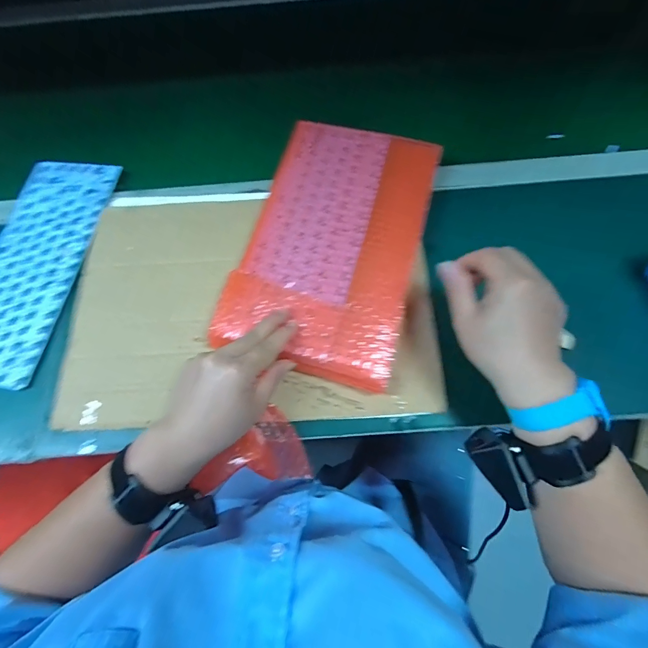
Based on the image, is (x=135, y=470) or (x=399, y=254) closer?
(x=135, y=470)

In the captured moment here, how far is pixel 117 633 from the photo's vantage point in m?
0.201

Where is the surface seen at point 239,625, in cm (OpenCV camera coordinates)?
(-4.8, 17.2, 20.9)

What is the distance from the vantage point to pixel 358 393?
38.6cm

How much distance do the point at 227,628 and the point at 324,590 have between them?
2.29 inches

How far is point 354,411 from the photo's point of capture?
0.380 m

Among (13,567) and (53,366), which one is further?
(53,366)

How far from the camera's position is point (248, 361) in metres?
0.324

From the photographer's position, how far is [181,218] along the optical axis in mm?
509

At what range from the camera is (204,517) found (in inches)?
12.32

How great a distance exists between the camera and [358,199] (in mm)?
435

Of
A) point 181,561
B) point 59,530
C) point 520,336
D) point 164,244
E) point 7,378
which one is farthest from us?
point 164,244

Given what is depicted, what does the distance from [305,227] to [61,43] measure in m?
0.760

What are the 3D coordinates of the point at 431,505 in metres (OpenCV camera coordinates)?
(0.161, 0.272, 0.549)

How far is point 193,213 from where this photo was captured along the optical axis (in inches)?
20.19

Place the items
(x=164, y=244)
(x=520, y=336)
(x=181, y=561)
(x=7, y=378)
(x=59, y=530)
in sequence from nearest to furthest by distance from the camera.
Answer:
(x=181, y=561) < (x=520, y=336) < (x=59, y=530) < (x=7, y=378) < (x=164, y=244)

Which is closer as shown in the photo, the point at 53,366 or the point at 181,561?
the point at 181,561

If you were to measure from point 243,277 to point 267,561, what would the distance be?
0.266 metres

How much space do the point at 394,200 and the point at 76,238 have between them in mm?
404

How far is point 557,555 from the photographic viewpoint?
0.322 meters

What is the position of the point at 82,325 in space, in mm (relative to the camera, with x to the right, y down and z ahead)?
(-286, 2, 434)

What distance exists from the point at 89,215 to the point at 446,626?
0.562 meters

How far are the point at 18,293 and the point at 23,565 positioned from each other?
300mm
